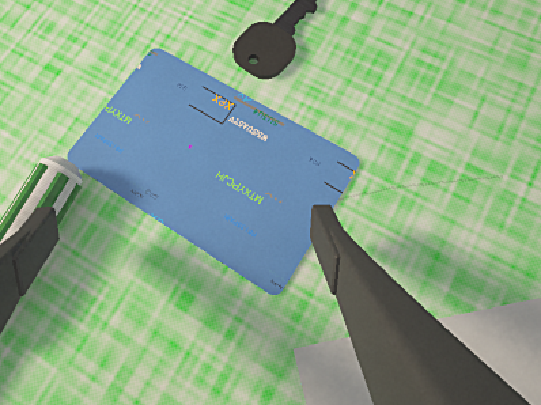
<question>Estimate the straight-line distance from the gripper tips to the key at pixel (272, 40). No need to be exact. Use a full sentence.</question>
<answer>The key at pixel (272, 40) is located 3 inches from the end effector's fingertips.</answer>
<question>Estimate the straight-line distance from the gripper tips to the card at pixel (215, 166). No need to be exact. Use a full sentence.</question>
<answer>The card at pixel (215, 166) is located 1 inch from the end effector's fingertips.</answer>
